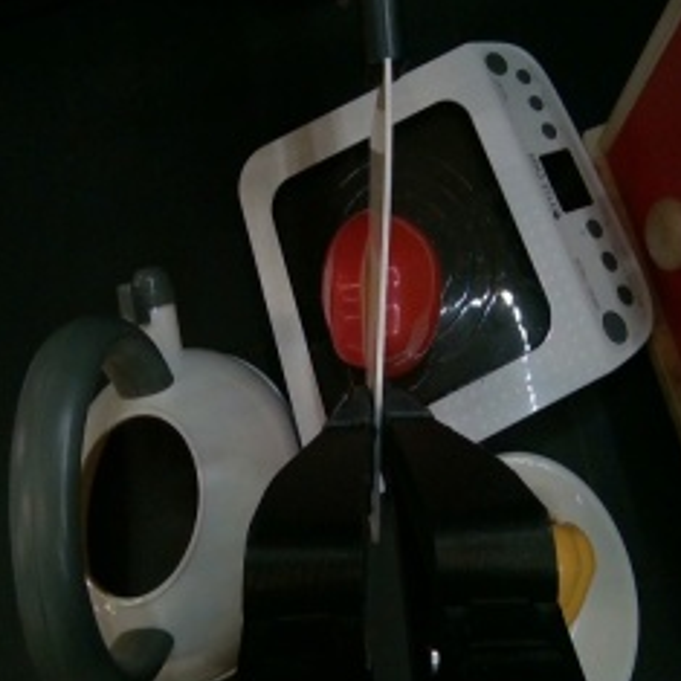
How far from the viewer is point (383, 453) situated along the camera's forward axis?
0.404 feet

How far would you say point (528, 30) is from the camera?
0.327m

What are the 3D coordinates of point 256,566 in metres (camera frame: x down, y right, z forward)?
(0.027, -0.013, 0.071)

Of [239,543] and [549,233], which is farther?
[549,233]

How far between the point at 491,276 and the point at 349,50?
173 mm

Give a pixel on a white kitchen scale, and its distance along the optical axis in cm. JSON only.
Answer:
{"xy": [537, 192], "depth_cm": 27.0}

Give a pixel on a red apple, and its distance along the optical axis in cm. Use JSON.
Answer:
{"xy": [412, 288], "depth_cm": 23.0}

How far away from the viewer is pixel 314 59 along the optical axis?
0.342 meters

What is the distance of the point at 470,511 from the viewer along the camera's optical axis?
7.7 cm

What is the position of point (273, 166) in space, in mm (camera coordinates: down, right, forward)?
(-86, -44, 305)

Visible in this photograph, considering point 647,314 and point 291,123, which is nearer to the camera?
point 647,314

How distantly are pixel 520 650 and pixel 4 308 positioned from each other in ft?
1.230

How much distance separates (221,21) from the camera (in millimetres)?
364

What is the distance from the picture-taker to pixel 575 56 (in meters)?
0.317

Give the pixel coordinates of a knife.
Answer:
(386, 131)

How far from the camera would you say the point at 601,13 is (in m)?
0.323

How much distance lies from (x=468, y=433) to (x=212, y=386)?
136 mm

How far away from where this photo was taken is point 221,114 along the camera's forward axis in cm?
34.1

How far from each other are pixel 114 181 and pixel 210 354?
0.514 feet

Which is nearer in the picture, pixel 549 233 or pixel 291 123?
pixel 549 233
